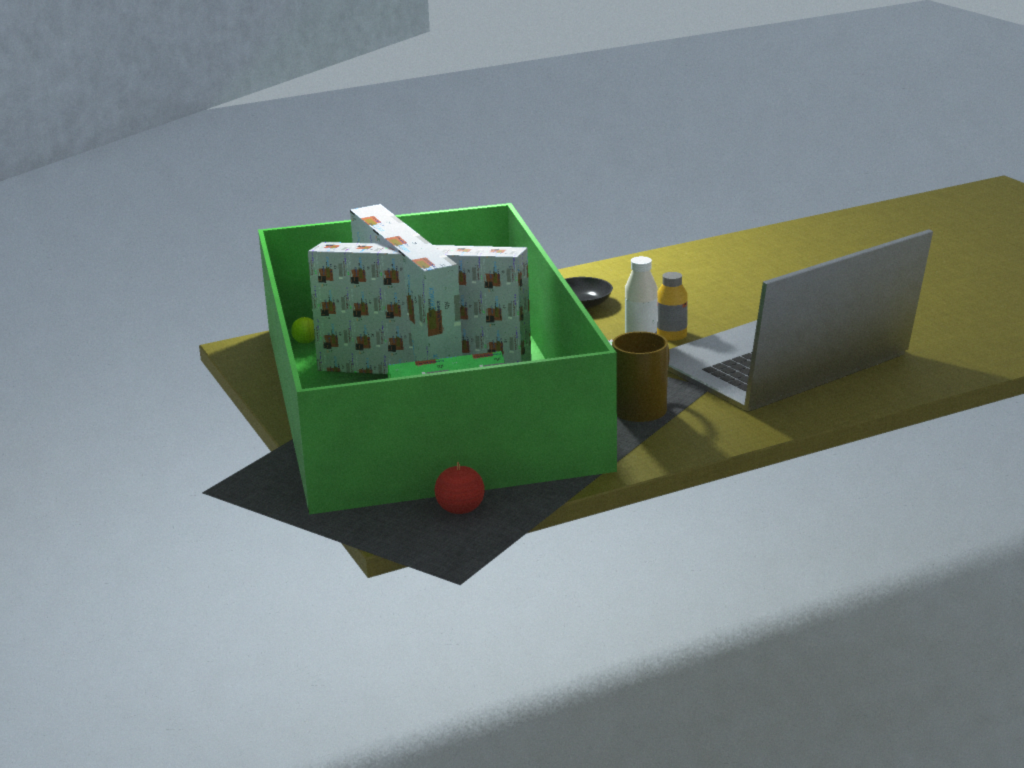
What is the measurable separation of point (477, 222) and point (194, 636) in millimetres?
1061

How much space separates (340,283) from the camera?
2268 millimetres

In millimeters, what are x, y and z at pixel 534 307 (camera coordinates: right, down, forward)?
(34, -116, 2387)

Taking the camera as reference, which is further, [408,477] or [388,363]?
[388,363]

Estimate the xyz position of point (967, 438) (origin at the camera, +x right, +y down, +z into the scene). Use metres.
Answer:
(1.054, 0.126, 3.637)

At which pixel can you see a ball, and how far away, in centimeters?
(303, 330), 241.3 centimeters

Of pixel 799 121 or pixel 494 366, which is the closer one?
pixel 494 366

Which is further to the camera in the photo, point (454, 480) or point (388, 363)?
point (388, 363)

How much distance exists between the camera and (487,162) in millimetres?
5666

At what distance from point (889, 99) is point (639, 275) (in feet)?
13.920

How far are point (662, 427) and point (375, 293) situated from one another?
0.457m

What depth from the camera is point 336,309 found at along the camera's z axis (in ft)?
7.489

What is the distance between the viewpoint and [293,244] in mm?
2438

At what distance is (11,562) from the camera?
3.278 m

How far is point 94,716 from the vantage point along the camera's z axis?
2.796m

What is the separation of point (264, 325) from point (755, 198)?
1.774 meters

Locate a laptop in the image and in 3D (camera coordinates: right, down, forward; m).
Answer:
(814,327), at (0.419, -0.078, 2.178)

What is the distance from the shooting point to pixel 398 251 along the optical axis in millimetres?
2237

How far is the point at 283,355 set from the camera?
211.5 cm
